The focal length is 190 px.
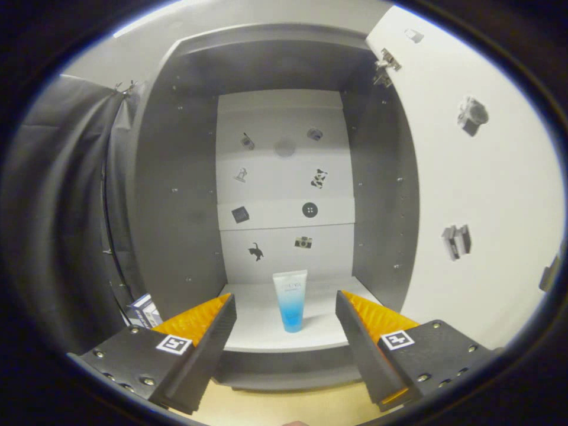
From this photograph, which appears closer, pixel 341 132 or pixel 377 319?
pixel 377 319

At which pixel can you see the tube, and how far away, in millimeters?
[291, 299], 257 millimeters

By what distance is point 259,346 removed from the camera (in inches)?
8.89

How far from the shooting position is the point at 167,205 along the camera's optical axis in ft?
0.837

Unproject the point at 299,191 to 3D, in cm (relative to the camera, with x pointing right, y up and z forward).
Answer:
(3.9, 6.1, 48.7)

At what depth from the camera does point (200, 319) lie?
0.093 m

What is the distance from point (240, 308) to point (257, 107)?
0.591 metres

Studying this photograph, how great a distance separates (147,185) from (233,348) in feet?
0.982

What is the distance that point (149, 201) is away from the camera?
212 millimetres

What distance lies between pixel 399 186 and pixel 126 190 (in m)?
0.382

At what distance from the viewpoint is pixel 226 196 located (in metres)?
0.484

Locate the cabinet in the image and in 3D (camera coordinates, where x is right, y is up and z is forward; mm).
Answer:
(164, 195), at (-177, 31, 247)

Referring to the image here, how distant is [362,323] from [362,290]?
0.352 metres

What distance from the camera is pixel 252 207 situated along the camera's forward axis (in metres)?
0.485

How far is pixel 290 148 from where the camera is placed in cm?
48.5

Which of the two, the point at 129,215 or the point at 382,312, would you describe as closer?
the point at 382,312

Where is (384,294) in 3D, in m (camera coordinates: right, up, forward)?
(0.192, -0.176, 0.303)

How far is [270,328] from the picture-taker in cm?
27.4

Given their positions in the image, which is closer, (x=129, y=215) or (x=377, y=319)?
(x=377, y=319)
